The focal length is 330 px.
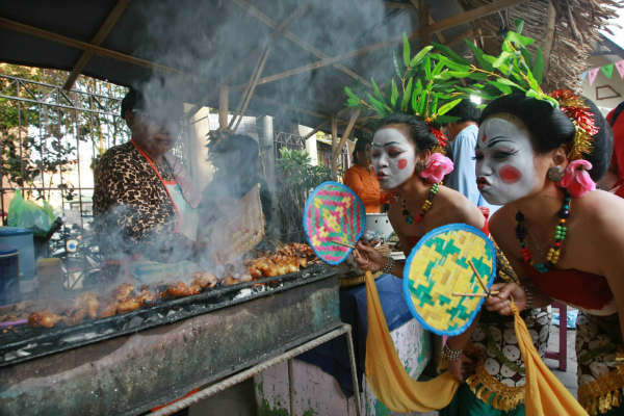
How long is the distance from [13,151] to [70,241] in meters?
2.14

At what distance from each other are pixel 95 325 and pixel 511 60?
224 cm

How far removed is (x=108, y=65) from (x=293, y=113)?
335 centimetres

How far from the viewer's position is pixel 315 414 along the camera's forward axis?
268cm

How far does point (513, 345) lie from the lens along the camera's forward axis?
5.90 ft

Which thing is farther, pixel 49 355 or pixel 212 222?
pixel 212 222

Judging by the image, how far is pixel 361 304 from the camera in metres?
2.77

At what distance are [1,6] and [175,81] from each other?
63.8 inches

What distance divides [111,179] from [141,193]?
222mm

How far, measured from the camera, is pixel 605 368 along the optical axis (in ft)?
5.01

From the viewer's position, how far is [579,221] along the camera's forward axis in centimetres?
135

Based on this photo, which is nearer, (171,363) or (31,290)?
(171,363)

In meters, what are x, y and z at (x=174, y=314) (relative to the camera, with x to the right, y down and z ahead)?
(-0.65, 0.50, 1.55)

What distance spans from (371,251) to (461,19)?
3227 millimetres

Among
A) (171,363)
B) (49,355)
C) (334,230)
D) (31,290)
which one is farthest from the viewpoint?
(31,290)

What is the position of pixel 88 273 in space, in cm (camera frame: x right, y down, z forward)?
(-358, 104, 531)

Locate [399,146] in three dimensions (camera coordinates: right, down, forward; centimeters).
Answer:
(52, -36, 194)

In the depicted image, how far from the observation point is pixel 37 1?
2.47m

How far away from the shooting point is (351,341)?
7.60ft

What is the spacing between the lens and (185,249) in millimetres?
2436

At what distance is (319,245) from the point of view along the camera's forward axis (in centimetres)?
203

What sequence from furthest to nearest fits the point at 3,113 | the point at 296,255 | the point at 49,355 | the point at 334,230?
1. the point at 3,113
2. the point at 296,255
3. the point at 334,230
4. the point at 49,355

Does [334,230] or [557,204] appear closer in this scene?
[557,204]
